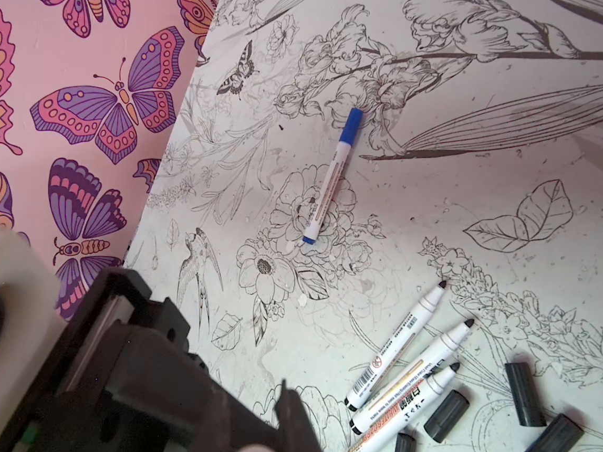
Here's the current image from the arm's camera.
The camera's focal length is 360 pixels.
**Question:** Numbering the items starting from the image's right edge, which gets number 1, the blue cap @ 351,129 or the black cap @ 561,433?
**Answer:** the black cap

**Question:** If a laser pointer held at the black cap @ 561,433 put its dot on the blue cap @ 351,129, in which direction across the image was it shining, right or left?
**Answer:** left

